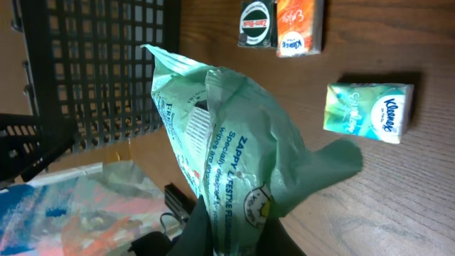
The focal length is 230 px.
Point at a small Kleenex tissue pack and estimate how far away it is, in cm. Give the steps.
Position in the image: (367, 107)
Edge pixels: (364, 136), (371, 83)
Span in pixels = √((371 − 364)² + (136 − 83)²) = 53 px
Real span ≈ 5.0 cm
Distance from the camera = focal length × real span / span in pixels = 230 × 5.0 / 53 = 21.7 cm
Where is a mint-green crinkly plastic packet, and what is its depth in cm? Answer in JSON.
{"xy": [253, 171], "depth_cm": 6.3}
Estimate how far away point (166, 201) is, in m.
0.655
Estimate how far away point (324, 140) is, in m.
0.288
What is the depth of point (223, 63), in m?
0.414
